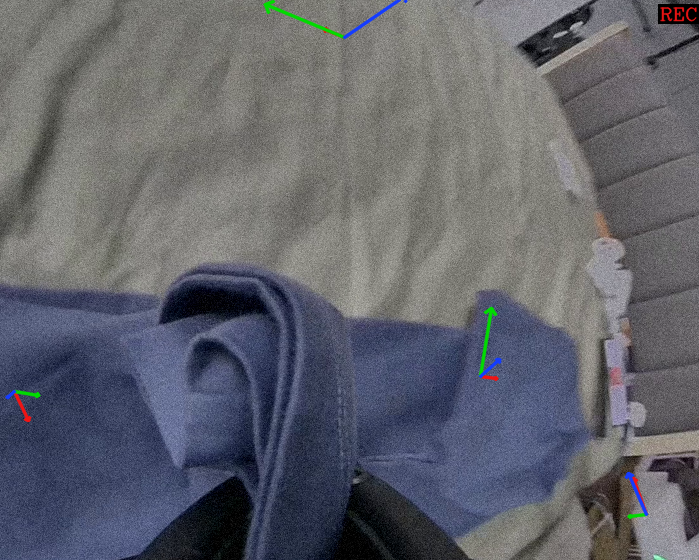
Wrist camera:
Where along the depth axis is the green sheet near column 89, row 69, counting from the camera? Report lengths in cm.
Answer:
approximately 13.0 cm
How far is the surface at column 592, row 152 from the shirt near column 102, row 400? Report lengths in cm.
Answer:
approximately 116.4 cm
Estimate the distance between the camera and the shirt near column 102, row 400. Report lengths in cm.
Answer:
approximately 10.2 cm
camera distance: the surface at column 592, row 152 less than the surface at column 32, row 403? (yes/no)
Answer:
no
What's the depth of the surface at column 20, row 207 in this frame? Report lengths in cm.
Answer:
approximately 10.0 cm
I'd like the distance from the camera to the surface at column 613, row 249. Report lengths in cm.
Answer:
approximately 66.3 cm
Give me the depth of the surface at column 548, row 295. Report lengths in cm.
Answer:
approximately 39.3 cm
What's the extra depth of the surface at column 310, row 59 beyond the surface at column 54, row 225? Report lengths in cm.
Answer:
approximately 12.7 cm
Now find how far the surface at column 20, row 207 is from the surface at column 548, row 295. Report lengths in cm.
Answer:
approximately 46.9 cm
